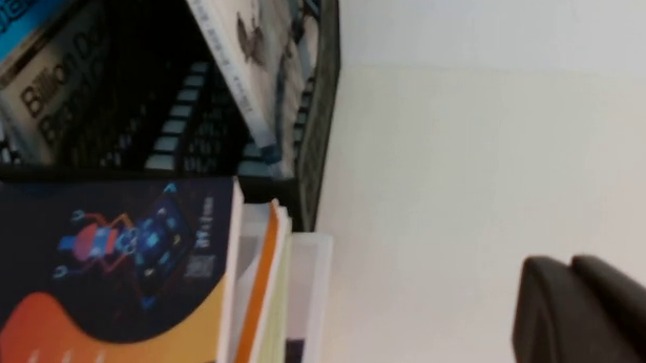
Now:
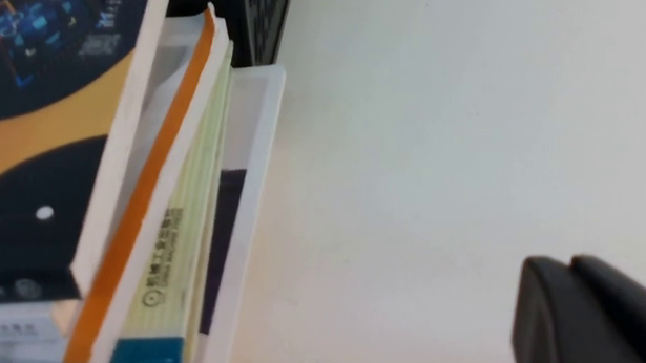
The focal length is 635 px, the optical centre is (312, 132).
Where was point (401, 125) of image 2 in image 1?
[426, 269]
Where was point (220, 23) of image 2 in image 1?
[282, 213]
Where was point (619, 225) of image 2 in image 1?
out of view
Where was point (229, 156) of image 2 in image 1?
[291, 325]
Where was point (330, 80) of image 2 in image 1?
[365, 219]
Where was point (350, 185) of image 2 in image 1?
[383, 330]
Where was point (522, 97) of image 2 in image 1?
[527, 242]
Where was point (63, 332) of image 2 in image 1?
out of view
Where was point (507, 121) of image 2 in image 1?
[514, 268]
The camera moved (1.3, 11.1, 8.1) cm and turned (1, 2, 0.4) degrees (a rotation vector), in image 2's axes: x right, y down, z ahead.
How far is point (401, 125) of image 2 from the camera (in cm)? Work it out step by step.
Match in image 1: (426, 269)
Lens distortion: small
With the camera's turn undone = (426, 269) rotated by (-1, -2, -0.4) degrees = (405, 279)
Disparity in y = 279 − 125 = 154 px
Pixels from centre = 279 − 132 = 147 px
Depth = (focal length × move down − pixels from centre × move ahead) ÷ disparity = (635 × 11.1 − 147 × 8.1) ÷ 154 = (7048.5 − 1190.7) ÷ 154 = 5857.8 ÷ 154 = 38.0 cm
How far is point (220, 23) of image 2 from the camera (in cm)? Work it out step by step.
Match in image 1: (282, 213)
Lens distortion: small
With the camera's turn undone = (282, 213) rotated by (-1, -2, -0.4) degrees = (260, 225)
Disparity in y = 225 − 23 = 202 px
Pixels from centre = 225 − 132 = 93 px
Depth = (focal length × move down − pixels from centre × move ahead) ÷ disparity = (635 × 11.1 − 93 × 8.1) ÷ 202 = (7048.5 − 753.3) ÷ 202 = 6295.2 ÷ 202 = 31.2 cm
